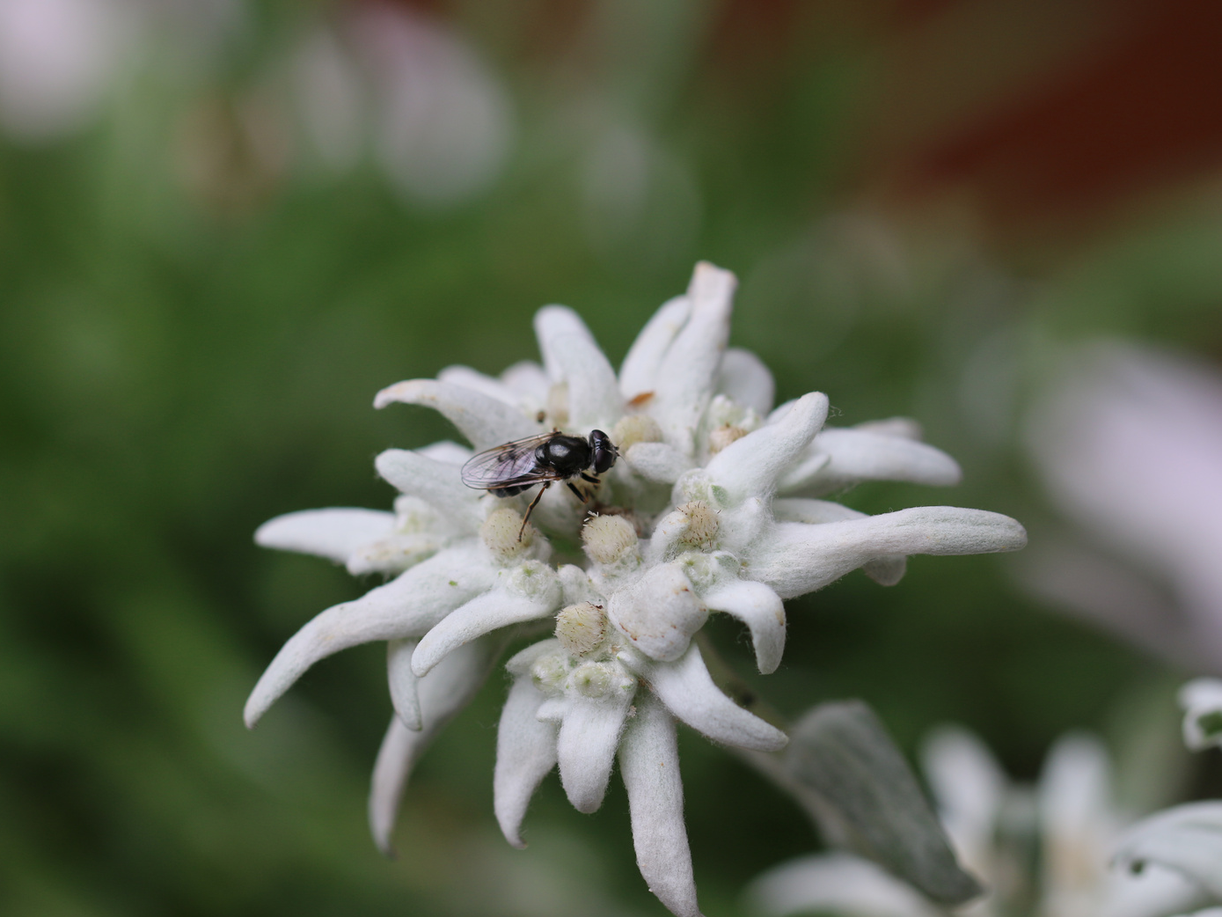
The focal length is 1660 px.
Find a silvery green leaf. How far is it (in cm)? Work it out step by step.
Location: (873, 798)
Edge pixels: (805, 717), (960, 902)
Span in the image = sqrt((960 - 805)**2 + (902 - 717)**2) = 241 px
Actual span ~ 1.4 cm
Distance = focal length * actual span / span in the image = 1660 * 1.4 / 241 = 9.6 cm
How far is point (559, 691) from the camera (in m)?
0.092
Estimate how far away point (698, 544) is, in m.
0.092
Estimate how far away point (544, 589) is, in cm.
9.3
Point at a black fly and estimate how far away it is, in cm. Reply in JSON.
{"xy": [539, 465], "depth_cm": 9.5}
